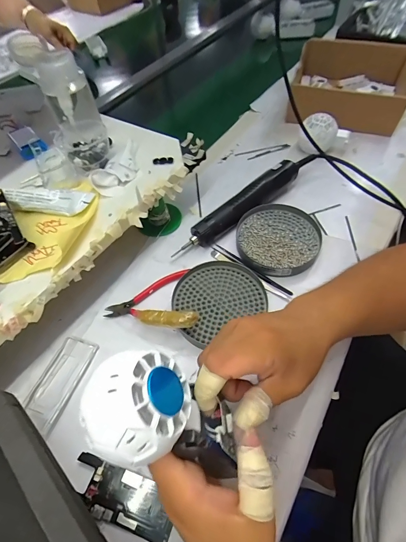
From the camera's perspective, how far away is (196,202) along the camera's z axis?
47.6cm

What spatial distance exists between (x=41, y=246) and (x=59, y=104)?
7.59 inches

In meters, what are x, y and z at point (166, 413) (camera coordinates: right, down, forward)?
(-0.020, 0.077, 0.164)

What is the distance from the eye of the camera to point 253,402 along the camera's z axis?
22.0cm

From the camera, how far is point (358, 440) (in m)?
0.479

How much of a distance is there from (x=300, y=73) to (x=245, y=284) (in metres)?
0.554

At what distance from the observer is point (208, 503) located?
19.0 centimetres

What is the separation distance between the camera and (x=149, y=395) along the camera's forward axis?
16.3 centimetres

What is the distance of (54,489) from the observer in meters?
0.208

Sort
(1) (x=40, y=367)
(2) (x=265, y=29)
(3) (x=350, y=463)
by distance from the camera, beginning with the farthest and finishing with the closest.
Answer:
1. (2) (x=265, y=29)
2. (3) (x=350, y=463)
3. (1) (x=40, y=367)

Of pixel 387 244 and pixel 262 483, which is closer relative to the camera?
pixel 262 483

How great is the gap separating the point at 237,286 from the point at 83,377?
20.6cm

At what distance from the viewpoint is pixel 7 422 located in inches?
9.30

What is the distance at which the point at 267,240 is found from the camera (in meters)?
0.421

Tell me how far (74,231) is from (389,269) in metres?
0.335

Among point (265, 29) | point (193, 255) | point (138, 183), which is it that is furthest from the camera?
point (265, 29)

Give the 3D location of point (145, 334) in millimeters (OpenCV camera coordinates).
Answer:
(-69, 76, 362)

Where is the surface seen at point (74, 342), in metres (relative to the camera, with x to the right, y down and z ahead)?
(-0.150, 0.084, 0.356)

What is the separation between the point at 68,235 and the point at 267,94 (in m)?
0.550

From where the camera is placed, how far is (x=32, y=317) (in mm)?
296

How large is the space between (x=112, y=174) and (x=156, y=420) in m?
0.307

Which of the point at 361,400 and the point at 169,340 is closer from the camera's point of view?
the point at 169,340
